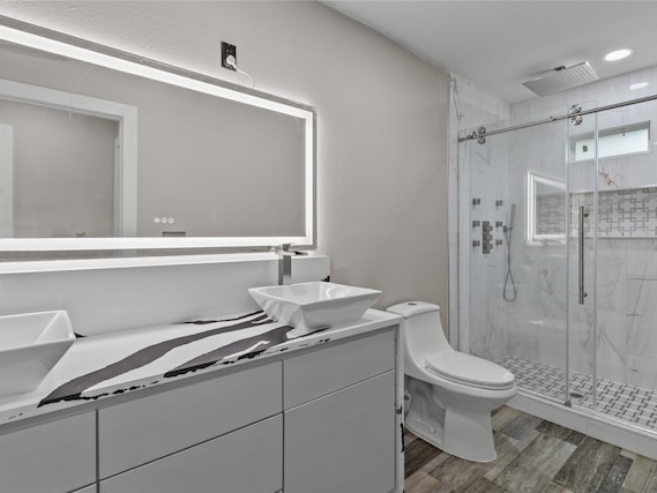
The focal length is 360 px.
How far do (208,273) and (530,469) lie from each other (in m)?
1.89

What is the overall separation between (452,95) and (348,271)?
5.57ft

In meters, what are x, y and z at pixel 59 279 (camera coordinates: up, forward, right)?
(-0.11, 1.14, -0.86)

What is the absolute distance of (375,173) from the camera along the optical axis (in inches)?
85.7

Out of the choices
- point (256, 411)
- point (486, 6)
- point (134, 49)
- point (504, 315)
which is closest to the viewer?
point (256, 411)

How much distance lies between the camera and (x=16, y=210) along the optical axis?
3.76 feet

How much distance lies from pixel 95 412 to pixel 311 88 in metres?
1.66

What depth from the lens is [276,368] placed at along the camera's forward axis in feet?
3.77

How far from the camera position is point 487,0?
6.23 feet

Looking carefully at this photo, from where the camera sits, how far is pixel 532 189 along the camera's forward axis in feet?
8.78

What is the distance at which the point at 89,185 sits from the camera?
126 centimetres

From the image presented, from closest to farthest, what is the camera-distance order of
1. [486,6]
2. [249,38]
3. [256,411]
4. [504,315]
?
[256,411], [249,38], [486,6], [504,315]

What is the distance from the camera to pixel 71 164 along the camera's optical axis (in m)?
1.23

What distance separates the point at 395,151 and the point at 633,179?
191 centimetres

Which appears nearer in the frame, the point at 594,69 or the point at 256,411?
the point at 256,411

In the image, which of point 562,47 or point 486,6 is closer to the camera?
point 486,6

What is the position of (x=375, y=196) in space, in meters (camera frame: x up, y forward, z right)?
(0.30, 2.18, 0.29)

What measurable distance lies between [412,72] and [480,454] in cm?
236

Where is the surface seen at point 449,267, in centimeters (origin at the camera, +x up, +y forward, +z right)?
(-16, 271, 92)

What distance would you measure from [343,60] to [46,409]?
6.57 feet

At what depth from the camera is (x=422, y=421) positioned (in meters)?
2.17

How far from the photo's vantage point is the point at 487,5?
194cm
